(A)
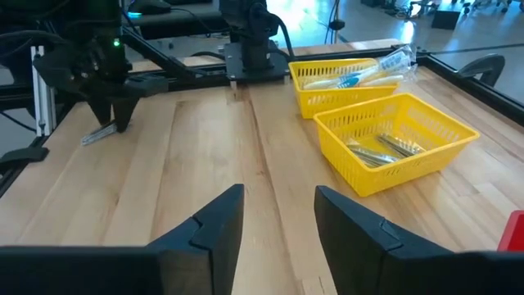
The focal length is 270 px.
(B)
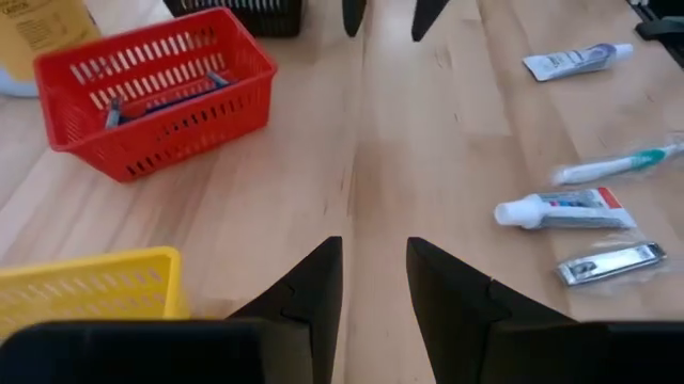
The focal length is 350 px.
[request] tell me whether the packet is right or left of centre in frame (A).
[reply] left
